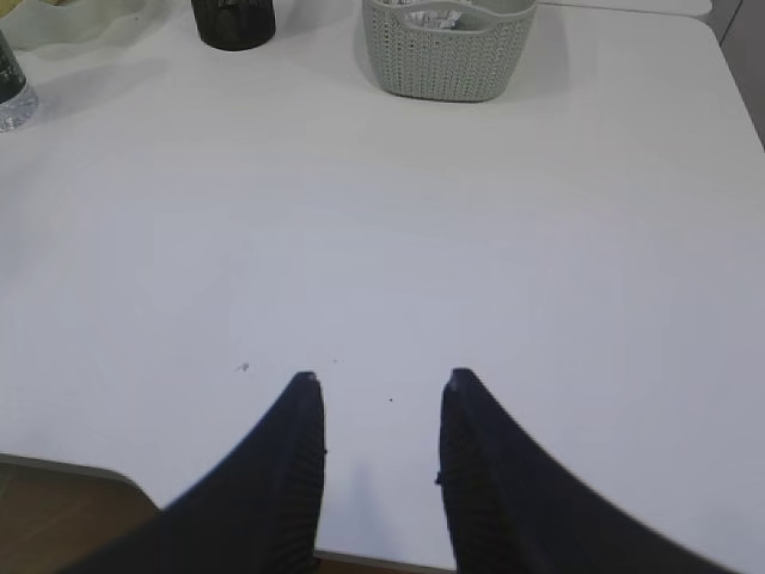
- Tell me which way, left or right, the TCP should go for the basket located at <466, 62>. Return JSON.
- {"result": "right"}
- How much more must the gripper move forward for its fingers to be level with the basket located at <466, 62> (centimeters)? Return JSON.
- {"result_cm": 42.7}
